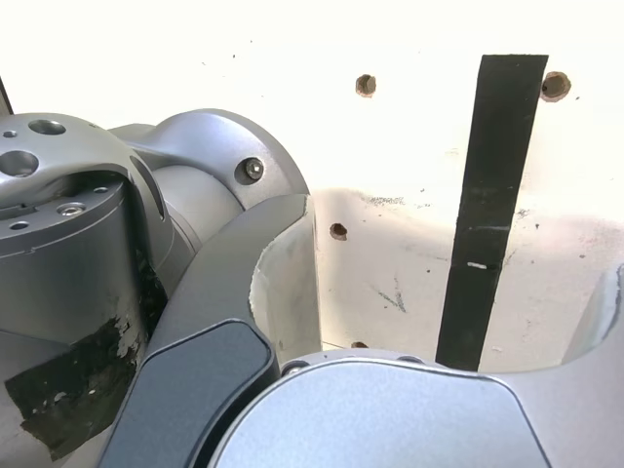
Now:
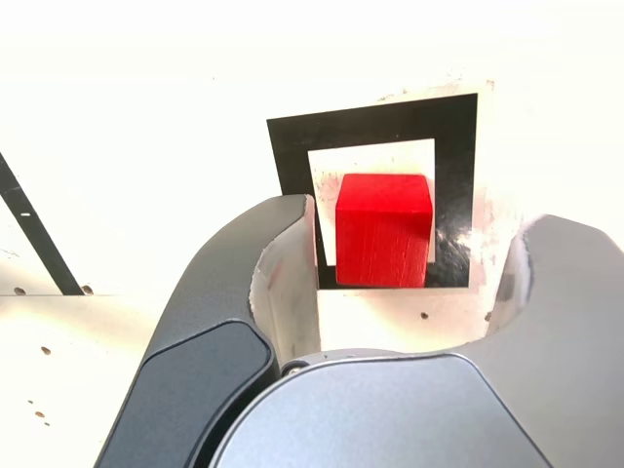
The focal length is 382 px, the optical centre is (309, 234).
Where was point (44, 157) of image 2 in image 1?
[612, 199]
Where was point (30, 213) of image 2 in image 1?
[490, 265]
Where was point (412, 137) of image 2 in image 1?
out of view
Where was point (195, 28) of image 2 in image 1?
out of view
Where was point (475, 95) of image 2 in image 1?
out of view
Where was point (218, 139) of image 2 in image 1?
out of view
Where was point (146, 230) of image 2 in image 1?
out of view
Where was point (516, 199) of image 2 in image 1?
out of view
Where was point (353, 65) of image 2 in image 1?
out of view
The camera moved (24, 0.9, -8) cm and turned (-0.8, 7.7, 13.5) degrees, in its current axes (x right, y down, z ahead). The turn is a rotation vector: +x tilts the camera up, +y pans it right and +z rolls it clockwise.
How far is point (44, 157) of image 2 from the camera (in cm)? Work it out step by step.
Same point in image 1: (612, 199)
Lens distortion: small
Without the rotation = (612, 199) rotated by (0.8, -7.7, -13.5) degrees = (522, 139)
Shift in x = 522 − 44 = 478 px
Pixels from centre = 522 − 309 = 213 px
Depth = (focal length × move right − pixels from centre × move ahead) ÷ shift = (382 × 24 − 213 × (-8)) ÷ 478 = (9168 − (-1704)) ÷ 478 = 10872 ÷ 478 = 22.7 cm
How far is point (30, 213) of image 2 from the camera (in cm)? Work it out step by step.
Same point in image 1: (490, 265)
Lens distortion: small
Without the rotation = (490, 265) rotated by (0.8, -7.7, -13.5) degrees = (432, 223)
Shift in x = 432 − 30 = 402 px
Pixels from centre = 432 − 309 = 123 px
Depth = (focal length × move right − pixels from centre × move ahead) ÷ shift = (382 × 24 − 123 × (-8)) ÷ 402 = (9168 − (-984)) ÷ 402 = 10152 ÷ 402 = 25.3 cm
